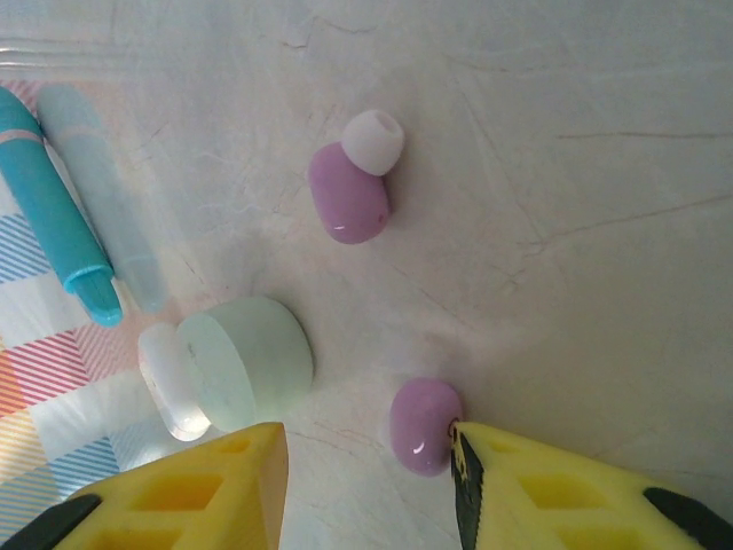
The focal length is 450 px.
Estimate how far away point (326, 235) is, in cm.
11.8
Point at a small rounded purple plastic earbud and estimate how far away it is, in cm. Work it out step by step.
Location: (426, 406)
Opposite edges: (410, 469), (436, 380)
Span in pixels = sqrt((436 - 410)**2 + (469 - 380)**2) = 93 px
True span ~ 2.2 cm
Distance from the camera = focal length * true span / span in pixels = 450 * 2.2 / 93 = 10.6 cm
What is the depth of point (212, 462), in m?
0.07
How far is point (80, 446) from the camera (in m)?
0.67
